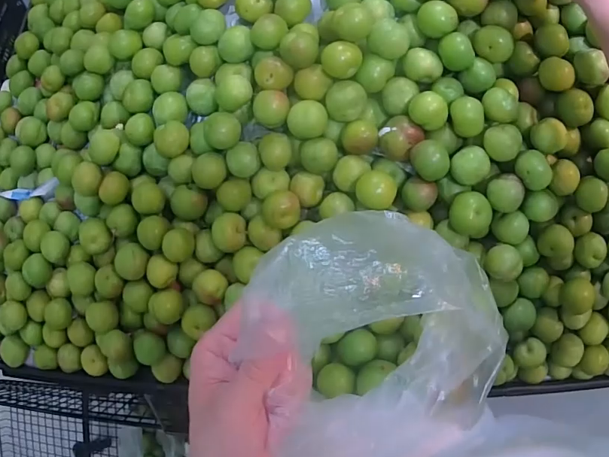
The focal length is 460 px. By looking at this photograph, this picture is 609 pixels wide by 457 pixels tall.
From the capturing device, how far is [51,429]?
101.6 cm

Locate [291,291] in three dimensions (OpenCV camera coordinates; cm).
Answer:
(-0.7, 3.4, 24.5)

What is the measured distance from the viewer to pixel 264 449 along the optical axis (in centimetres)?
27.0

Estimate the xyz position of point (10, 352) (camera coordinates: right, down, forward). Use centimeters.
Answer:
(-39.8, 14.8, 50.7)

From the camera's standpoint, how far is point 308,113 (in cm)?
43.1

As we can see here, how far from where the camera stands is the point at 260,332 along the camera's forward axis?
0.250 metres

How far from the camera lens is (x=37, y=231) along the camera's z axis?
495 millimetres

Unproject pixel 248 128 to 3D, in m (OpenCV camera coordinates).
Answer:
(-0.060, -0.103, 0.471)

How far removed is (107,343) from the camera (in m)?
0.477

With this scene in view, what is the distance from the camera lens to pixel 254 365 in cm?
24.6

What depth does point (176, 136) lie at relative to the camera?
0.472 metres

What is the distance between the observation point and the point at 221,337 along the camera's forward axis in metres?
0.280
